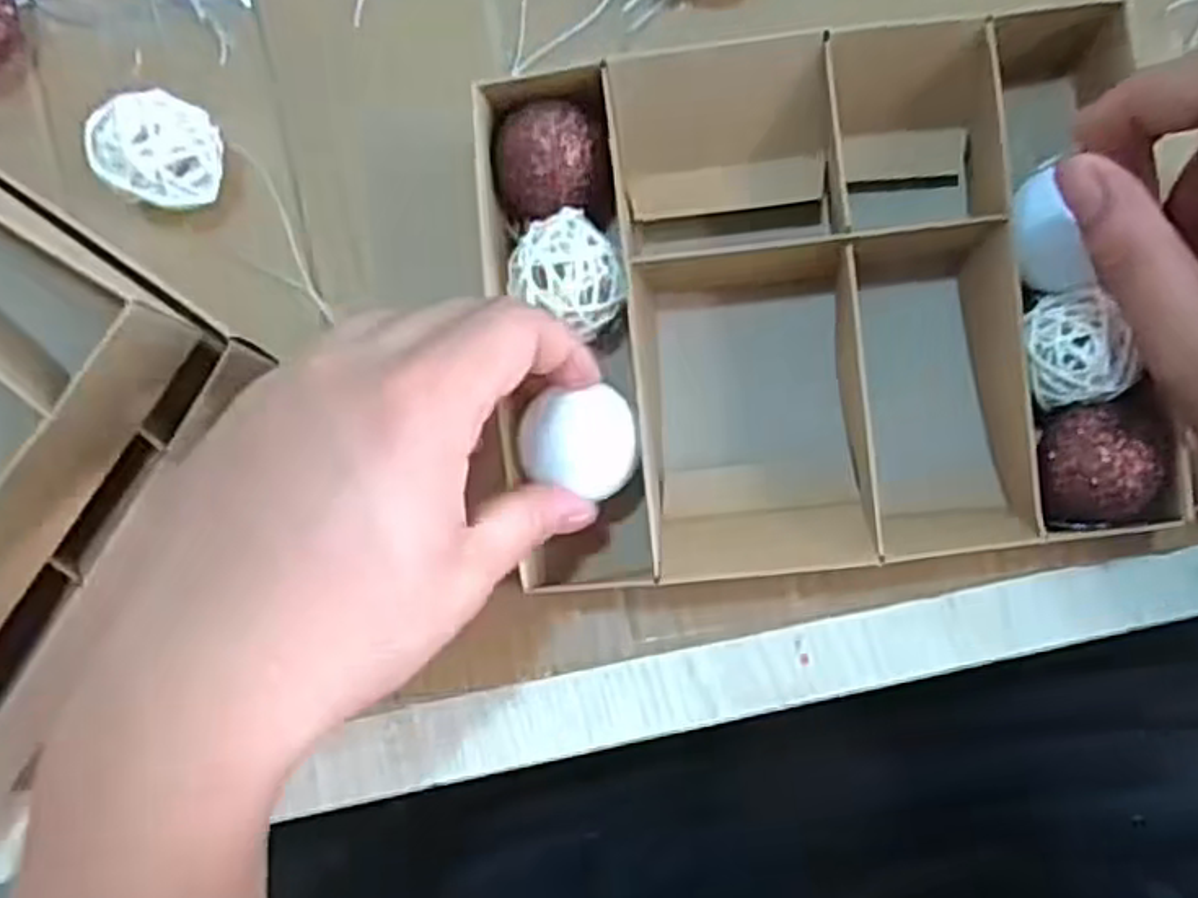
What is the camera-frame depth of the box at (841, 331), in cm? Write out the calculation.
Edges: (477, 87), (1105, 87)
Actual size parallel to the image plane ≈ 20.8 cm
Size in pixels = 1105 − 477 = 628 px
Focal length ≈ 1030 px
Distance from the camera = focal length × actual size ÷ size in pixels = 1030 × 20.8 ÷ 628 = 34.1 cm
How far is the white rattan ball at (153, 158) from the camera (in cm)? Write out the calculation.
Edges: (83, 150), (225, 150)
Actual size parallel to the image plane ≈ 4.8 cm
Size in pixels = 225 − 83 = 142 px
Distance from the camera = focal length × actual size ÷ size in pixels = 1030 × 4.8 ÷ 142 = 34.8 cm
